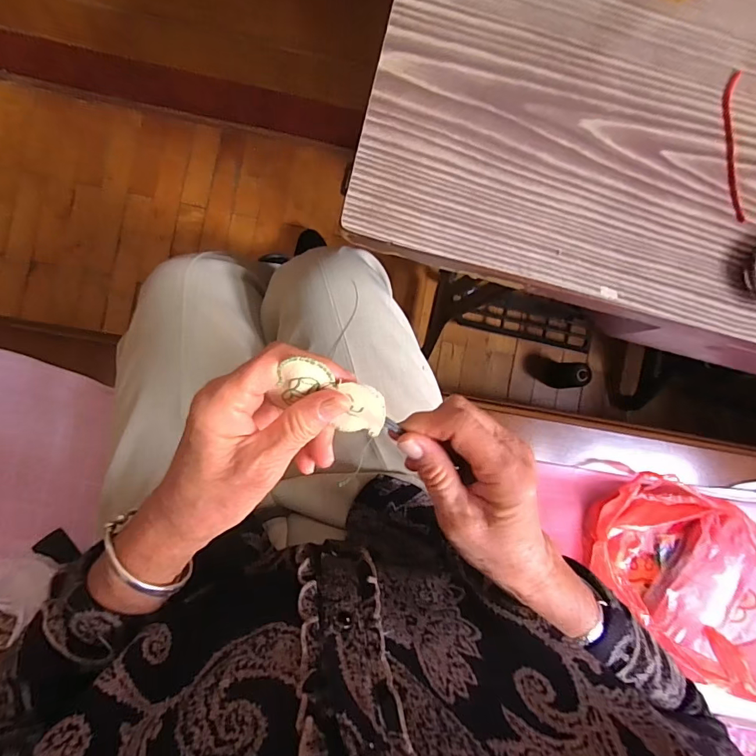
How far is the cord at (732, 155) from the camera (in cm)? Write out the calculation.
Opposite edges: (732, 70), (736, 221)
Real size ≈ 10.3 cm
Size in the image = √((736 - 732)² + (221 - 70)²) = 151 px
Focal length ≈ 430 px
Distance from the camera = focal length × real size / size in the image = 430 × 10.3 / 151 = 29.3 cm
